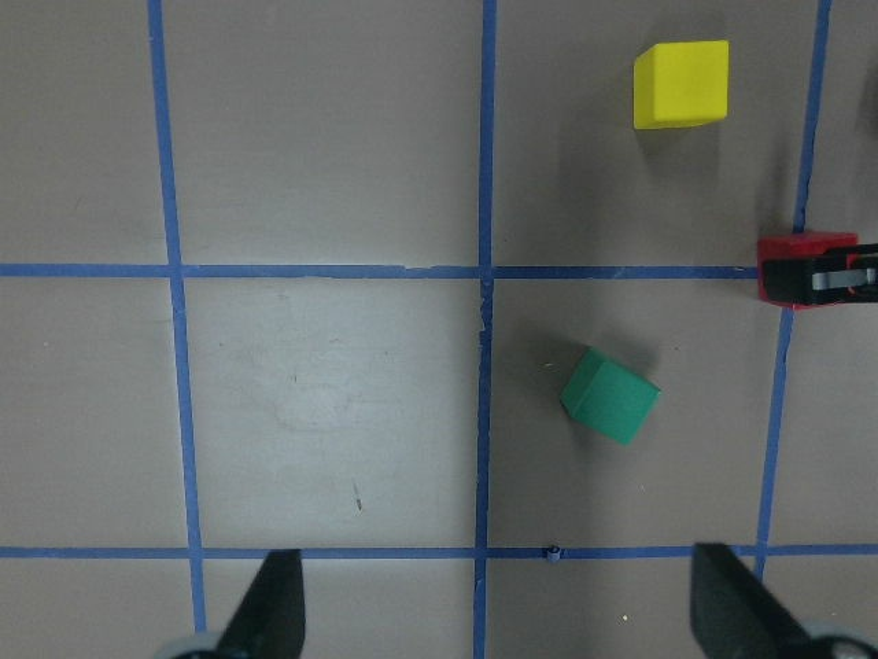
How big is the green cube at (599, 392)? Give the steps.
Physical size ≈ 6.2 cm
Endpoints: (572, 376), (644, 419)
Size in the image = √((644 - 572)² + (419 - 376)²) = 84 px
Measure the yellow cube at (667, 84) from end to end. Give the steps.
Physical size ≈ 6.2 cm
Endpoints: (634, 84), (727, 84)
Size in the image = 727 - 634 = 93 px
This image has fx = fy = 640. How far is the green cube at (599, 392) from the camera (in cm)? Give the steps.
Depth = focal length · physical size / size in the image = 640 · 6.2 / 84 = 47.2 cm
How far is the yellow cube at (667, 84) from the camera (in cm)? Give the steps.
Depth = focal length · physical size / size in the image = 640 · 6.2 / 93 = 42.7 cm
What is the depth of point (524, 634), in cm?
55.6
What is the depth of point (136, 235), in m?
0.484
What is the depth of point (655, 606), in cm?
55.2
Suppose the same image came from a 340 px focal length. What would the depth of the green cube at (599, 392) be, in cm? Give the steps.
Depth = focal length · physical size / size in the image = 340 · 6.2 / 84 = 25.1 cm
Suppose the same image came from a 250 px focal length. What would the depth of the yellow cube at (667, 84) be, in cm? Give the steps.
Depth = focal length · physical size / size in the image = 250 · 6.2 / 93 = 16.7 cm
